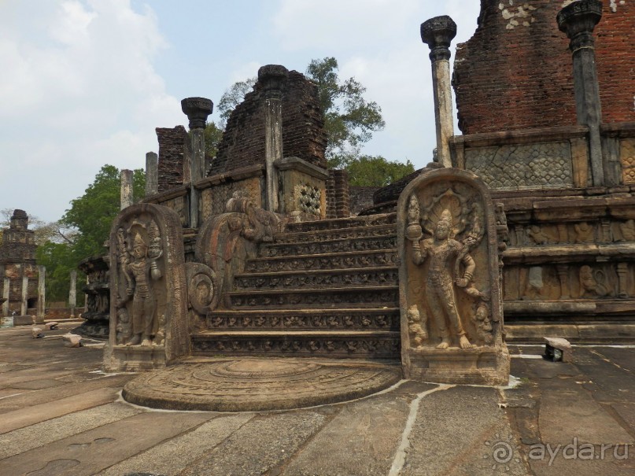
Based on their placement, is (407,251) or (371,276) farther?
(371,276)

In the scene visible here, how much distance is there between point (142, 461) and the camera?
1.90 metres

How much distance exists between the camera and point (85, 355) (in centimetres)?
540

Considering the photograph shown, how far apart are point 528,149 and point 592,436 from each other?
4966mm

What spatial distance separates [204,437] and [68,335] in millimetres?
5715

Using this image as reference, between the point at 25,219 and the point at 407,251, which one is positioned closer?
the point at 407,251

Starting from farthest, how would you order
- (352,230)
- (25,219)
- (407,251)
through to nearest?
(25,219), (352,230), (407,251)

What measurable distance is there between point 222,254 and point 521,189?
160 inches

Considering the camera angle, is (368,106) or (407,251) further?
(368,106)

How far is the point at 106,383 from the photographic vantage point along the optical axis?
3559mm

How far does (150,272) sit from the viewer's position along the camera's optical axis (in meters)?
4.09

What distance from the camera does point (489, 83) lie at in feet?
35.5

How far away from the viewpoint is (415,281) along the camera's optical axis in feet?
11.5

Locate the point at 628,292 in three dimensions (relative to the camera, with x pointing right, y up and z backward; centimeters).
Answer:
(365, -64, -539)

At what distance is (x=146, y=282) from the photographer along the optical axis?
409 cm

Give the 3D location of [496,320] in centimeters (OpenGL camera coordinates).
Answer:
(127, -59, -326)

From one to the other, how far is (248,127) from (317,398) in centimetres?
1374

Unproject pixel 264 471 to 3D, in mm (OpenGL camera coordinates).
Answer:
(-206, -912, -1790)

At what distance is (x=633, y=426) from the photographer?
2.22 m

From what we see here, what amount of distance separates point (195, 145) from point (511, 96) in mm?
7307

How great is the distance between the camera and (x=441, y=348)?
10.8 ft

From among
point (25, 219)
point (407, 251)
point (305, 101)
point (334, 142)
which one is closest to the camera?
point (407, 251)

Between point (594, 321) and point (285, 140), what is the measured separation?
31.4 feet
